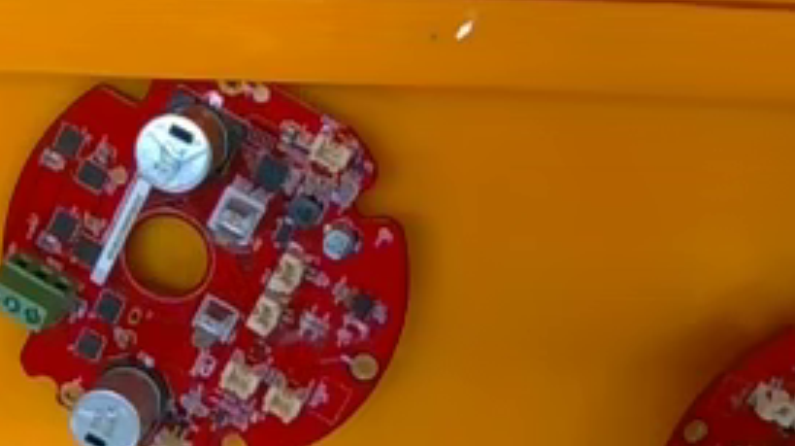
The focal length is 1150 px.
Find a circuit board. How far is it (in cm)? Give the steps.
Pixel: (295, 304)
Edges: (33, 156), (379, 376)
Apparent span = √((379 - 33)² + (376 - 156)²) = 410 px
Actual span ≈ 9.1 cm
Distance = focal length · actual span / apparent span = 1150 · 9.1 / 410 = 25.5 cm
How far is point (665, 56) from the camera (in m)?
0.187
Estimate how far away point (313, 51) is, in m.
0.184
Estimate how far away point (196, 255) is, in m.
0.258
